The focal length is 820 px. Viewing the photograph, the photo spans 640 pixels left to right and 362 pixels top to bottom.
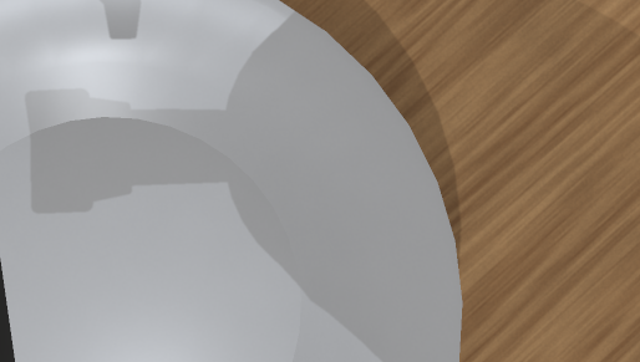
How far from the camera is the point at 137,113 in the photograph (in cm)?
20.7

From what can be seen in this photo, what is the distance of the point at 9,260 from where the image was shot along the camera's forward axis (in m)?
0.205

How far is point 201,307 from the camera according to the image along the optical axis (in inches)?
8.27

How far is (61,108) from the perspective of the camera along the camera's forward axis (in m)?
0.204

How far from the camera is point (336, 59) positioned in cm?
19.6

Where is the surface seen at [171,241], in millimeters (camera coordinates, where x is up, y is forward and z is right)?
(-16, 209, -38)

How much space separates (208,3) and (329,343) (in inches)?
3.55

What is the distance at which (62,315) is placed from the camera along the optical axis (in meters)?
0.206

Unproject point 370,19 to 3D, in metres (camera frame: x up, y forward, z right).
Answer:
(0.043, 0.218, 0.013)

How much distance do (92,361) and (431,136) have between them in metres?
0.106

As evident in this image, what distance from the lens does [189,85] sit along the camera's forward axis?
0.204 m

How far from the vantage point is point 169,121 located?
0.683 ft
